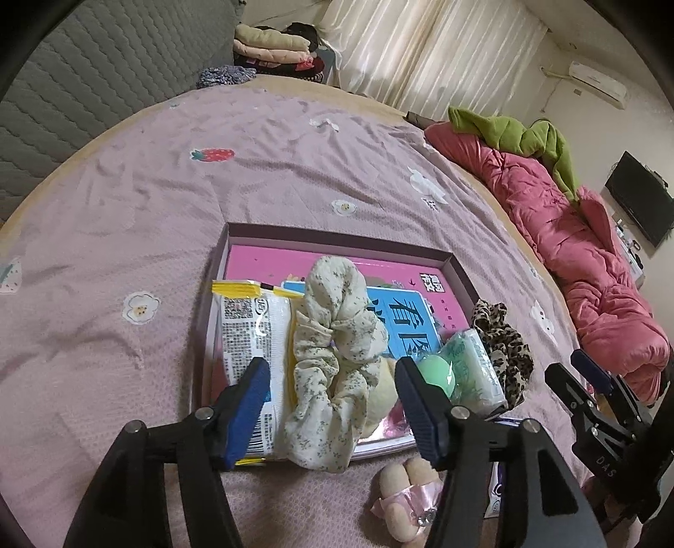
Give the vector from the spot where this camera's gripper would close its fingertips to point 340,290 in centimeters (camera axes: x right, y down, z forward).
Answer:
(0.3, -3.7, 1.2)

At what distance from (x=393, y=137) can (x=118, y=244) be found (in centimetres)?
82.8

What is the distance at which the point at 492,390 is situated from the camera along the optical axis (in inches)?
6.80

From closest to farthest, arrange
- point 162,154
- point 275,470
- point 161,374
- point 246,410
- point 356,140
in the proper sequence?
point 246,410 → point 275,470 → point 161,374 → point 162,154 → point 356,140

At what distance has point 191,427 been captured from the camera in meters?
0.065

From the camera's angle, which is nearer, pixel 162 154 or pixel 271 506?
pixel 271 506

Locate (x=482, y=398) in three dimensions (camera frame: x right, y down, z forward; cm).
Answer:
(12.1, 8.5, 17.4)

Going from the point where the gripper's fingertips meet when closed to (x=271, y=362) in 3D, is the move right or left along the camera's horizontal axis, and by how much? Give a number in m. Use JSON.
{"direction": "left", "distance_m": 0.034}

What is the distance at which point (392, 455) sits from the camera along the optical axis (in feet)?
0.566

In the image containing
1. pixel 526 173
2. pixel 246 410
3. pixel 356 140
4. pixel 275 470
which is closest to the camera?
pixel 246 410

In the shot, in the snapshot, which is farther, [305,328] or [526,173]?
[526,173]

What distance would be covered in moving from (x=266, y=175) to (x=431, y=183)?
384 millimetres

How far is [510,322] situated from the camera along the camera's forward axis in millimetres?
332

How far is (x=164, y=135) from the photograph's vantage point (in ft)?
1.157

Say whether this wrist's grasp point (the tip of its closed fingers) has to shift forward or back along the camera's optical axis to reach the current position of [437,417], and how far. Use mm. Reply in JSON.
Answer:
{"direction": "back", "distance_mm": 57}

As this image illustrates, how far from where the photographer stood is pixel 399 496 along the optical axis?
0.462 feet

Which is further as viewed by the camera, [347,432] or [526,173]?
[526,173]

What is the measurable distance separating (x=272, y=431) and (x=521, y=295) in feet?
1.567

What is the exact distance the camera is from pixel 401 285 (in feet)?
1.016

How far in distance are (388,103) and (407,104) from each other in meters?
0.199

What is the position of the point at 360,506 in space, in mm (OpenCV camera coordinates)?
(20, 161, 149)

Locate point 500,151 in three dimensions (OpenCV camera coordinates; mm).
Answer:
(655, -566, 746)

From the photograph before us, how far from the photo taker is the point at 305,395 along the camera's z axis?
122 millimetres

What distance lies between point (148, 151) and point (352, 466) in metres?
0.530

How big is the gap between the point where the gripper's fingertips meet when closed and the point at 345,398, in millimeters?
22

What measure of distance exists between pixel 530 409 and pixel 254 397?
1.144ft

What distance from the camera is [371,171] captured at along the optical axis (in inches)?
18.57
